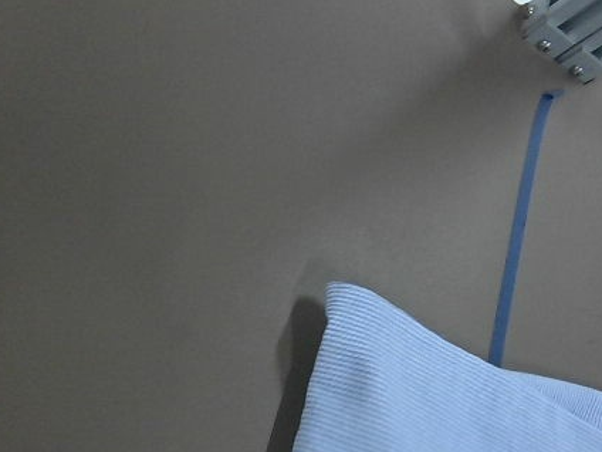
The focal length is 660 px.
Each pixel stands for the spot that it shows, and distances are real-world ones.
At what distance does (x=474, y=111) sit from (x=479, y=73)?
1.19 inches

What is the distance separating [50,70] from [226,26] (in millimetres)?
94

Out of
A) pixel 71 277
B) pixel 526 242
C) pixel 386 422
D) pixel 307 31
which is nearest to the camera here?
pixel 71 277

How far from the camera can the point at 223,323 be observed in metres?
0.305

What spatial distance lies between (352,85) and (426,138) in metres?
0.054

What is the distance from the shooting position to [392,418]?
0.304 m

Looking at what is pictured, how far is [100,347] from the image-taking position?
0.276 m

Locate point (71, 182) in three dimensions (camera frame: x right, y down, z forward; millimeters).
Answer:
(-98, -18, 293)

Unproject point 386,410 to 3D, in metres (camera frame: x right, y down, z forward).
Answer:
(0.040, 0.087, 0.304)

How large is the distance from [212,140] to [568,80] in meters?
0.281

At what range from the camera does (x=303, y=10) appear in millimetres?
380

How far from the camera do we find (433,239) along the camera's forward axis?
375mm

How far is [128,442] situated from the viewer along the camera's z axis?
269 millimetres

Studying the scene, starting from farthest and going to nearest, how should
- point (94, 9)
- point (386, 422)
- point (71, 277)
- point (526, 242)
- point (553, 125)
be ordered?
point (553, 125), point (526, 242), point (94, 9), point (386, 422), point (71, 277)

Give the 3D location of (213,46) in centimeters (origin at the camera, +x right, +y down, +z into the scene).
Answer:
(-4.4, -9.1, 34.7)

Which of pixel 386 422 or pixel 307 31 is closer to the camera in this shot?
pixel 386 422

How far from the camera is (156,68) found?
1.077 ft

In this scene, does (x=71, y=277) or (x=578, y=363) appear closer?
(x=71, y=277)

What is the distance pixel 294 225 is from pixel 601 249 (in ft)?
0.754

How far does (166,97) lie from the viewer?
0.326 metres

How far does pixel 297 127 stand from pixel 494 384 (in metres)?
0.175

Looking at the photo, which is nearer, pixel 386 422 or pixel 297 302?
pixel 386 422

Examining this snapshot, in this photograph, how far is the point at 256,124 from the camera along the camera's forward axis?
344 millimetres
